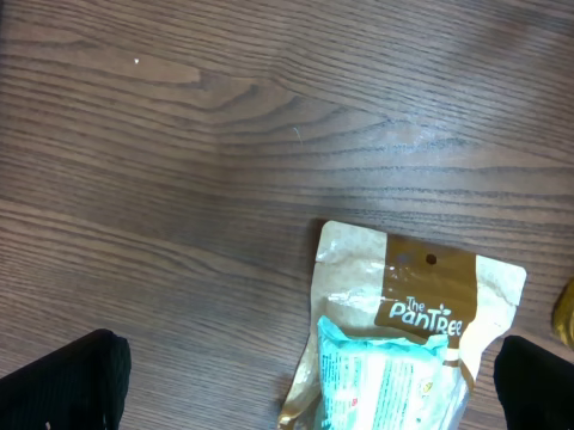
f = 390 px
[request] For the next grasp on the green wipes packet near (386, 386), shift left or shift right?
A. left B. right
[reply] B
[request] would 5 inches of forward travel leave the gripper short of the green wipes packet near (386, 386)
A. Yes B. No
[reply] B
